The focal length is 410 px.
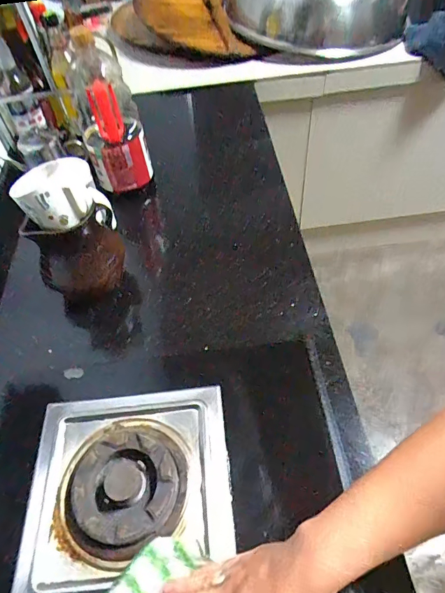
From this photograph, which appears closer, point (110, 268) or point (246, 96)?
point (110, 268)

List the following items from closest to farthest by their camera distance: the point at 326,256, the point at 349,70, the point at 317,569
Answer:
the point at 317,569
the point at 349,70
the point at 326,256

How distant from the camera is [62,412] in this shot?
1.754 ft

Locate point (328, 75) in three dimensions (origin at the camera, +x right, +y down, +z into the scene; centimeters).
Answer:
(28.2, -58.9, 108.4)

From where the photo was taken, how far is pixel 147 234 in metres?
0.927

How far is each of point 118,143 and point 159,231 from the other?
23.3 centimetres

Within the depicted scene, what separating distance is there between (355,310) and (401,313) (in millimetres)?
165

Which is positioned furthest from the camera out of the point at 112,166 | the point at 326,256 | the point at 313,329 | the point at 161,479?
the point at 326,256

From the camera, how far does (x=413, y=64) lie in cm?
107.0

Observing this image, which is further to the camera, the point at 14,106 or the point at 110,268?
the point at 14,106

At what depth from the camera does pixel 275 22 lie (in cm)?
126.5

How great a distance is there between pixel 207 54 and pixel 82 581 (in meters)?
1.244

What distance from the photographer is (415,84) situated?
1157 mm

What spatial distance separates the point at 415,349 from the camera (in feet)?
4.671

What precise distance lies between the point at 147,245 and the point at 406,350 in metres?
0.995

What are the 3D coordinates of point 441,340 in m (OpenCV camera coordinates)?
(0.770, 0.156, 1.432)

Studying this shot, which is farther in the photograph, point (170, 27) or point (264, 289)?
point (170, 27)

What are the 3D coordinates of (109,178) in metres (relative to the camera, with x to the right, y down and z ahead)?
(-0.220, -0.230, 0.795)

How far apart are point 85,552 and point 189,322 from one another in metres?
0.322

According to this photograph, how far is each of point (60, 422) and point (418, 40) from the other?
4.060ft

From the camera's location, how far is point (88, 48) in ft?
2.153

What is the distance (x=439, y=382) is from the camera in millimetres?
1378

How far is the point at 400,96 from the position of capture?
1.219 metres
